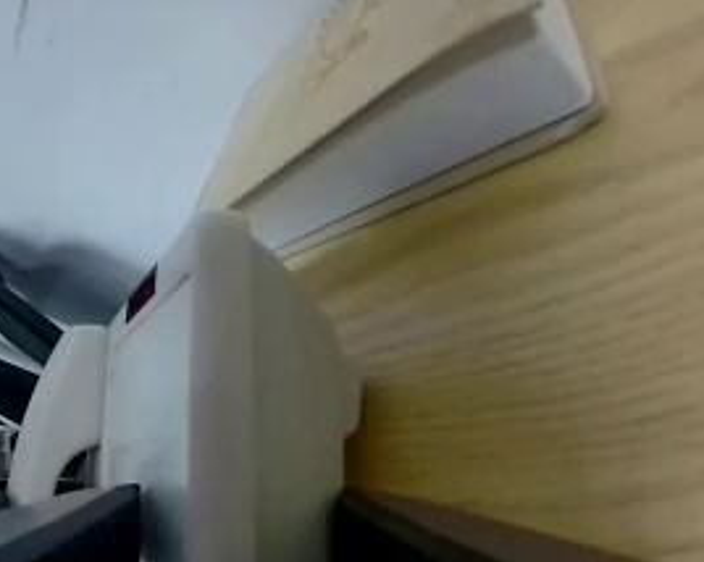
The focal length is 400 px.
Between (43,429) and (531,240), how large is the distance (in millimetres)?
196

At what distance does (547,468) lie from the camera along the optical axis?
0.09 meters

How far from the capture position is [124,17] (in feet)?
0.80

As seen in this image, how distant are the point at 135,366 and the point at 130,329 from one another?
0.01 metres

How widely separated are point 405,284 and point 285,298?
60 mm

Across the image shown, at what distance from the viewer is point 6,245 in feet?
1.81

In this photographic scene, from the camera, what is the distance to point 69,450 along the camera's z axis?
0.13m

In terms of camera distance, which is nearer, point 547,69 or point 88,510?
point 88,510

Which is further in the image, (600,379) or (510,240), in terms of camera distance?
(510,240)

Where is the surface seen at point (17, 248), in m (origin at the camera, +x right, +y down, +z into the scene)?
(-0.601, -0.071, 0.556)

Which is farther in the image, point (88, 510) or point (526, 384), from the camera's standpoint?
point (526, 384)

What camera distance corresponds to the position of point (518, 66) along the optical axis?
0.10 metres

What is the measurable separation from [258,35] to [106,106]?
0.564 feet

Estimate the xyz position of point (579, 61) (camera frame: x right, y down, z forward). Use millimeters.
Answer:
(63, -57, 98)

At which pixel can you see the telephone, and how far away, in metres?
(221, 510), 0.066 metres

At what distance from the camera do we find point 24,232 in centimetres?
51.1

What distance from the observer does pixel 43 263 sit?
0.59m

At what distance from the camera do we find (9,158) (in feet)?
1.21
